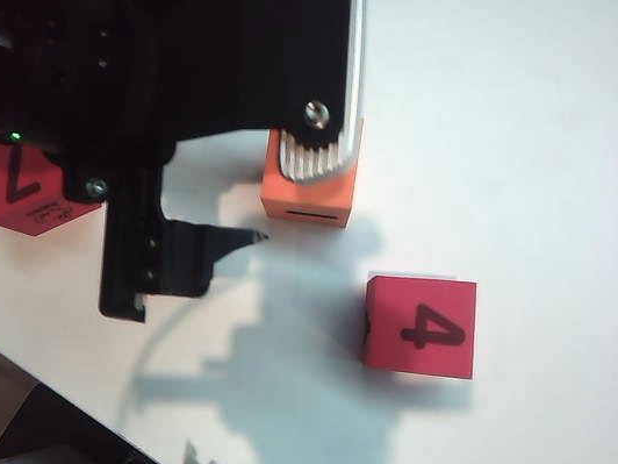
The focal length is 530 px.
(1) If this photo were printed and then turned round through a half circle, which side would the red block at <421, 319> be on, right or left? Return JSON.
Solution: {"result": "left"}
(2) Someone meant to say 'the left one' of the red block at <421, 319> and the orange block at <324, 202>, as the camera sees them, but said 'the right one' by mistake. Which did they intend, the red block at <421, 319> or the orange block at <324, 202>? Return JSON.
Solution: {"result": "the orange block"}
